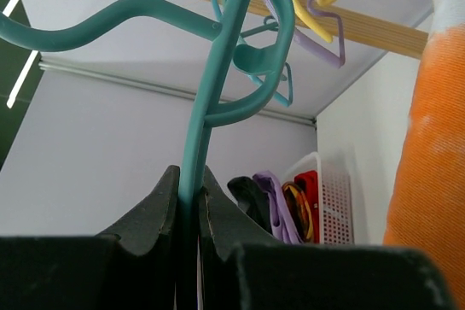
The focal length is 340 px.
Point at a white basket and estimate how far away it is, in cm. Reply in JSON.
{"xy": [335, 196], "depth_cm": 81.3}
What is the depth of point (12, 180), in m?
0.922
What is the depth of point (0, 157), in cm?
269.7
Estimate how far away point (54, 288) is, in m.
0.032
